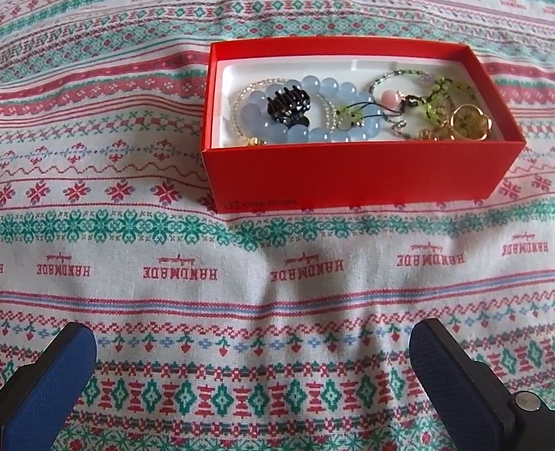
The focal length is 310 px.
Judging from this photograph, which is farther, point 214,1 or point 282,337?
point 214,1

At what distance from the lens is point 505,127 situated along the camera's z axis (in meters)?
0.189

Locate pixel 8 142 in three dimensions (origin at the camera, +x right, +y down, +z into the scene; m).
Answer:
(-0.206, -0.062, 0.224)

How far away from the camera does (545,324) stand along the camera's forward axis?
17.8 cm

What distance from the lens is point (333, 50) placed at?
22.3 cm

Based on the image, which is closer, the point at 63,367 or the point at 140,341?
the point at 63,367

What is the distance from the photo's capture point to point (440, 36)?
28.3cm

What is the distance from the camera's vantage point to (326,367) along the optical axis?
177 mm

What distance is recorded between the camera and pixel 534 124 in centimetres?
24.8

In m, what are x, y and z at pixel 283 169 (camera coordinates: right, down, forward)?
(0.003, -0.028, 0.186)

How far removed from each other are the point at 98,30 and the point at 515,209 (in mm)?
369

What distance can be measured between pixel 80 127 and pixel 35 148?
37 mm

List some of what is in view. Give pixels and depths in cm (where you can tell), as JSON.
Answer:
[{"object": "red box", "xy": [361, 173], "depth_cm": 19.2}, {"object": "blue bead bracelet", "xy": [319, 130]}, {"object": "green beaded string", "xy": [441, 93]}]

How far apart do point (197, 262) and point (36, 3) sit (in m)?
0.424

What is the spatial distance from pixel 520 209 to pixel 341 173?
0.128 meters

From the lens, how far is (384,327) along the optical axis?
7.32 inches

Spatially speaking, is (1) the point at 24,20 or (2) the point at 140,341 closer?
(2) the point at 140,341

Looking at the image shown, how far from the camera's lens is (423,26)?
28.6 cm
